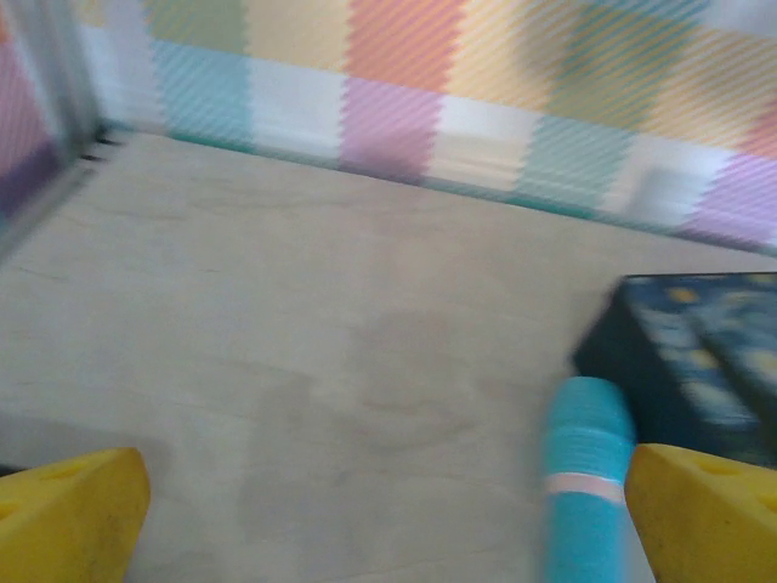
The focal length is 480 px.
(1) To tow the tin near (692, 352) further from the centre of the photo, which side of it should the rope be tied to, left or right?
1) left
2) right
Solution: 2
(2) If this photo were printed on thin paper and viewed from the printed side, on which side would the teal marker-like cylinder near (589, 486) be: right or left?
1) left
2) right
Solution: 2
